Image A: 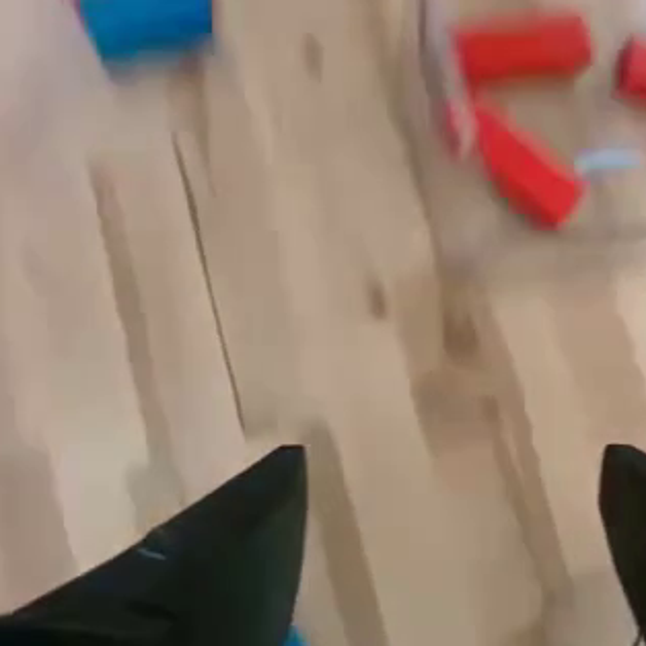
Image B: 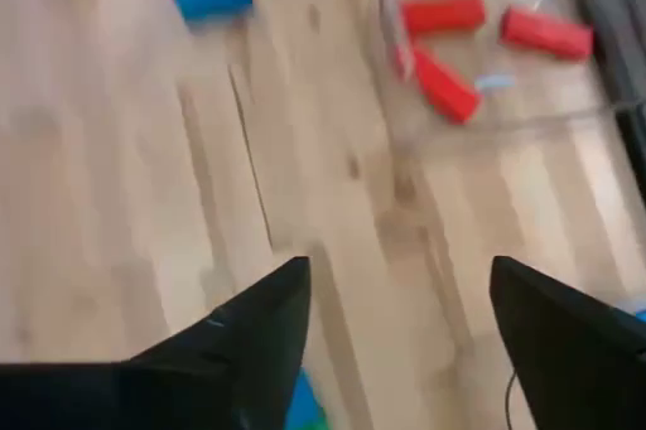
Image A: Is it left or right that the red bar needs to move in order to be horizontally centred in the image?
left
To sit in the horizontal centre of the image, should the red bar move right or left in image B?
left
